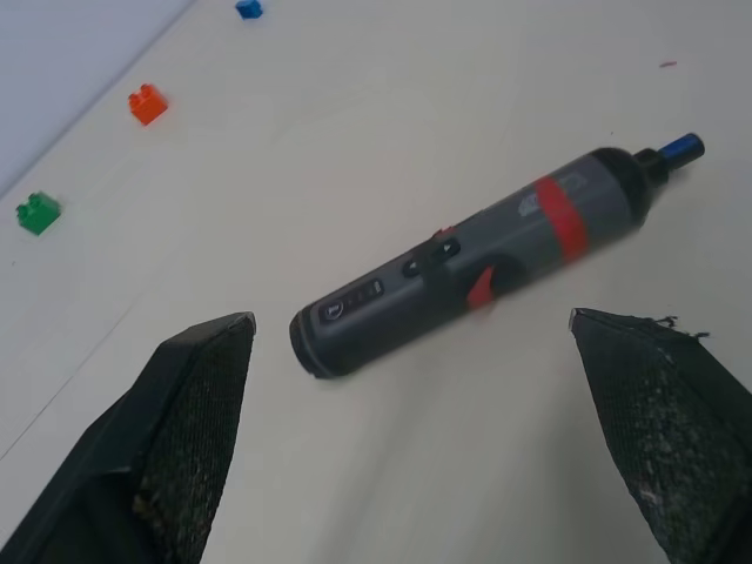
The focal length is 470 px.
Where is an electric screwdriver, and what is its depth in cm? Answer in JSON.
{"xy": [596, 199], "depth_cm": 16.2}
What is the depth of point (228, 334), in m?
0.09
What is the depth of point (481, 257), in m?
0.17
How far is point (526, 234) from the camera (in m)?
0.17
